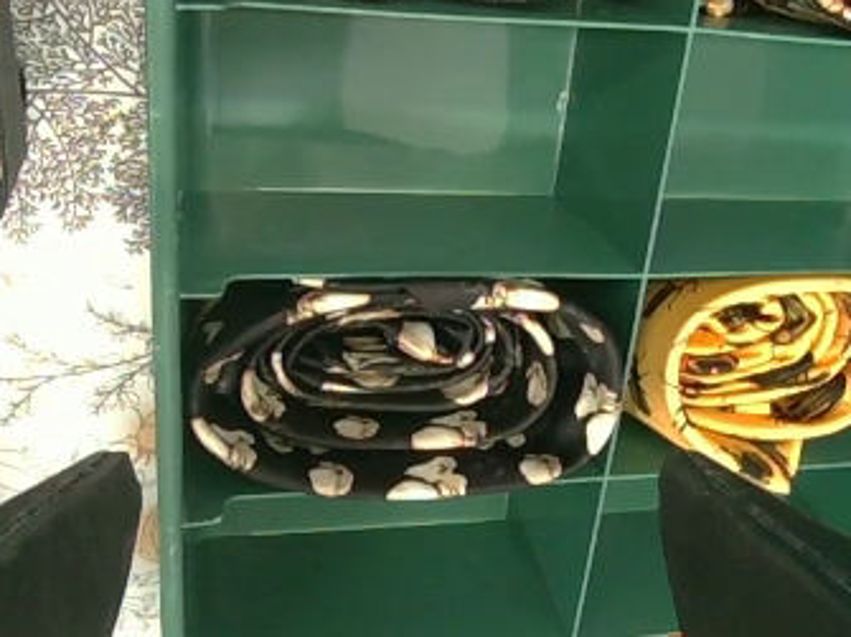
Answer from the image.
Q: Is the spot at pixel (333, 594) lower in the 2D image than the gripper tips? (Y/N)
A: Y
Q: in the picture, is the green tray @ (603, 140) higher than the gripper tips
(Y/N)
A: Y
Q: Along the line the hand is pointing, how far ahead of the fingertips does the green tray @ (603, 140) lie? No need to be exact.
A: 13 cm
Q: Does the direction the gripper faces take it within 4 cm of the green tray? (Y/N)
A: N
